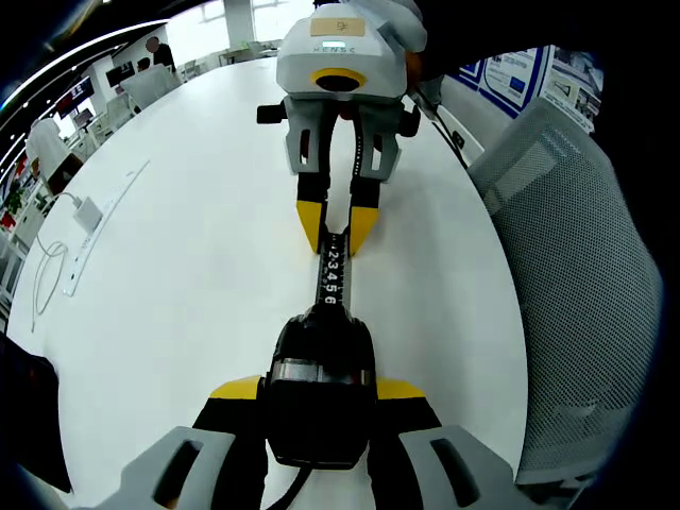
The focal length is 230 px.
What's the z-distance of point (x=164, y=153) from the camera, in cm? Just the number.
31.9
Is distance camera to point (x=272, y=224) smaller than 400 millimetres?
yes
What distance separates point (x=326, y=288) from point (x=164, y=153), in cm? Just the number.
42.7
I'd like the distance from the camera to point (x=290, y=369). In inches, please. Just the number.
2.9
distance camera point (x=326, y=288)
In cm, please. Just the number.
17.5
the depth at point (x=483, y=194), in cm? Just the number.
27.8
